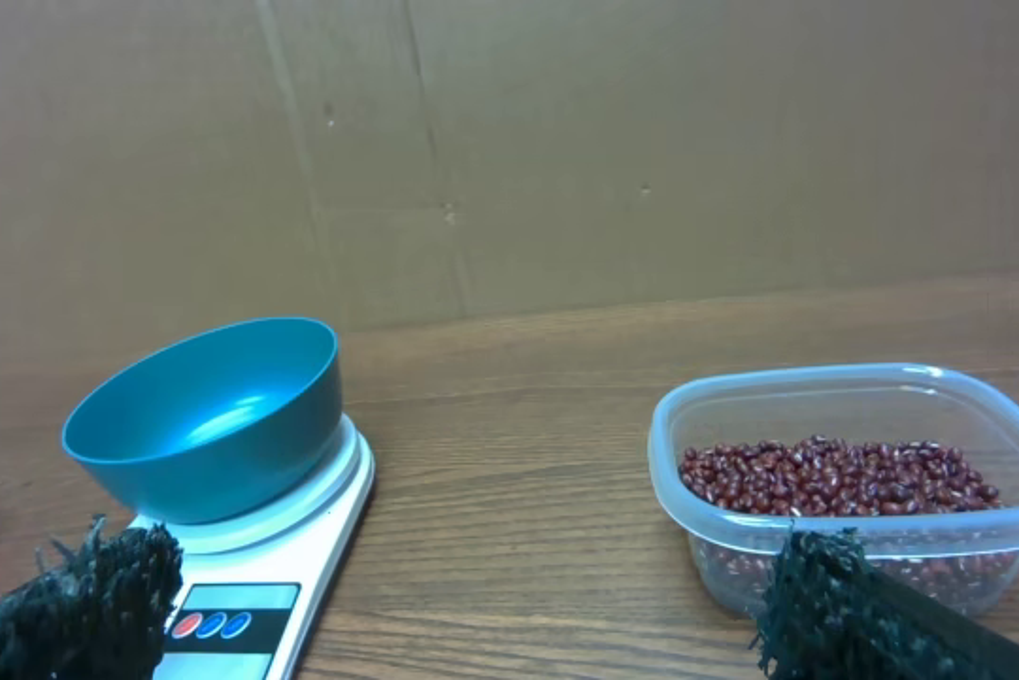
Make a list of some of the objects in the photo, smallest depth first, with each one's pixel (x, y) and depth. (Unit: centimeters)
white kitchen scale: [253, 592]; 32.3 cm
teal bowl: [219, 424]; 44.7 cm

